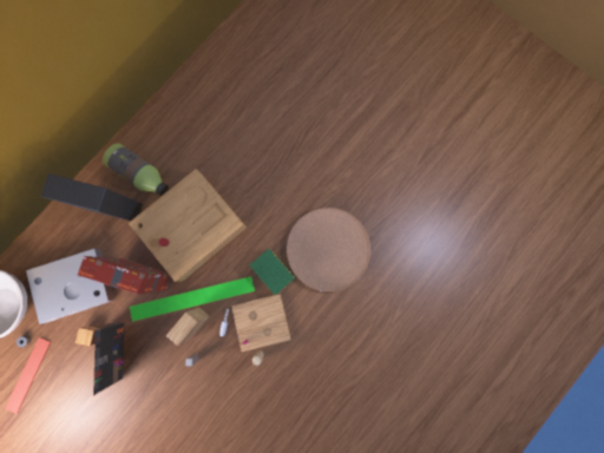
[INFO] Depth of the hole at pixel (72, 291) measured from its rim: 0.7cm
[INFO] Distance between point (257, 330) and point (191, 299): 16.7cm
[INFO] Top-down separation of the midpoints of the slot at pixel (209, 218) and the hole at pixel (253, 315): 23.3cm
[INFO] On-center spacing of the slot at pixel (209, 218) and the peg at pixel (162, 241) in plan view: 10.9cm
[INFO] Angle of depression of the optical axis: 83 deg
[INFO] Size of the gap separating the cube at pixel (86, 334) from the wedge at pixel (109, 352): 1.8cm
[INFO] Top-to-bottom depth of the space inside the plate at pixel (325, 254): 1.6cm
